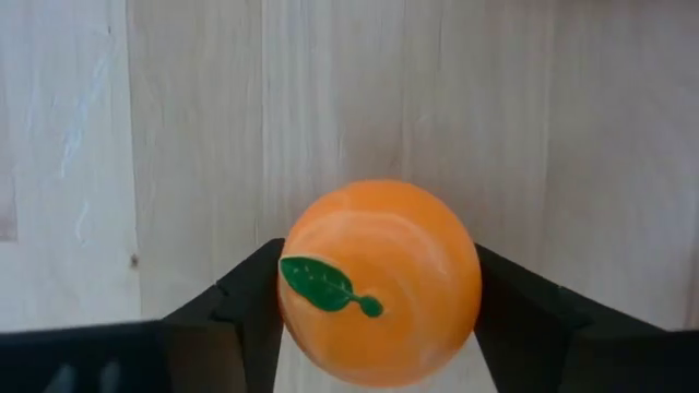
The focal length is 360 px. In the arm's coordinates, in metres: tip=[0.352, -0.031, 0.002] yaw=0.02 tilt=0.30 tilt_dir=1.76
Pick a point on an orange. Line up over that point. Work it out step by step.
Orange: at (379, 269)
Going straight down, the gripper lands at: (385, 261)
Gap right in the image ~ -0.002 m
Gap up in the image ~ 0.006 m (measured parallel to the ground, though from here the point appears below the landing spot)
Image right, in the arm's axes = (cos(yaw), sin(yaw)) = (cos(0.02), sin(0.02)) = (1.000, 0.020)
Image up, in the arm's axes = (-sin(yaw), cos(yaw)) = (-0.020, 1.000)
Move = gap right * image right + gap up * image up = -0.002 * (1.000, 0.020) + 0.006 * (-0.020, 1.000) = (-0.002, 0.006) m
Target = tip + move = (0.352, -0.031) + (-0.002, 0.006) = (0.350, -0.025) m
Length of the move = sqrt((-0.002)**2 + 0.006**2) = 0.006 m
Lined up before moving (within 0.02 m)? 0.006 < 0.02, so yes
